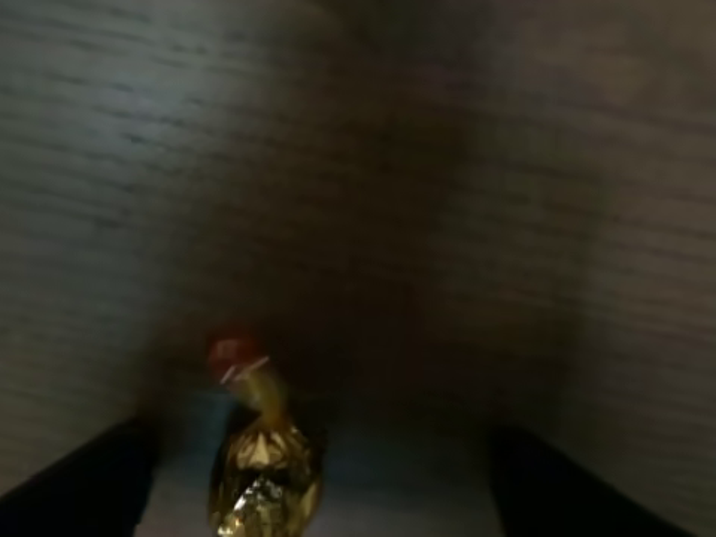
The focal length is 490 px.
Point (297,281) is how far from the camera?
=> 89 millimetres
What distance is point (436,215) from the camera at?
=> 87 millimetres
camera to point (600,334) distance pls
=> 96 millimetres
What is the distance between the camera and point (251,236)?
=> 86 millimetres
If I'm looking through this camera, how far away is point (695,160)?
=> 86 millimetres
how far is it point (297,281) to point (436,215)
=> 27 millimetres
